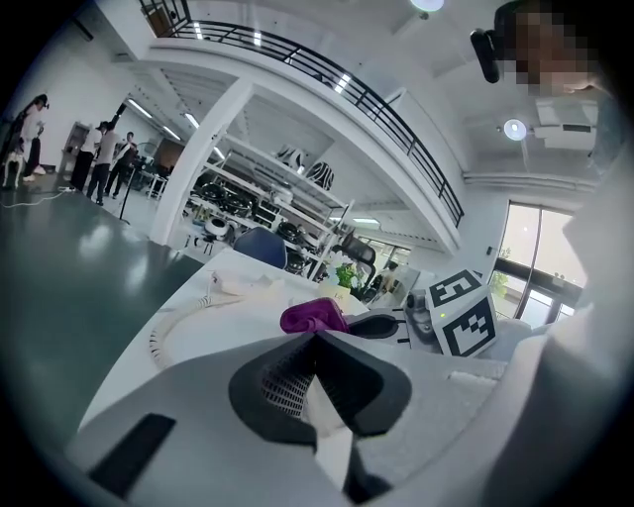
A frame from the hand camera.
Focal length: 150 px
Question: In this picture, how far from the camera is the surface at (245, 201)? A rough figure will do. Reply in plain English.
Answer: The camera is separated from the surface at (245, 201) by 6 ft.

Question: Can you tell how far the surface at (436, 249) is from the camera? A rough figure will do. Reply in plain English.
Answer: The depth of the surface at (436, 249) is 11 ft.

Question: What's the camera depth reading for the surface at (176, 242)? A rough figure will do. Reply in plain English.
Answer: Judging by eye, the surface at (176, 242) is 6 ft from the camera.

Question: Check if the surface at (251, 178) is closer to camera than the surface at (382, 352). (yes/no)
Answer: no

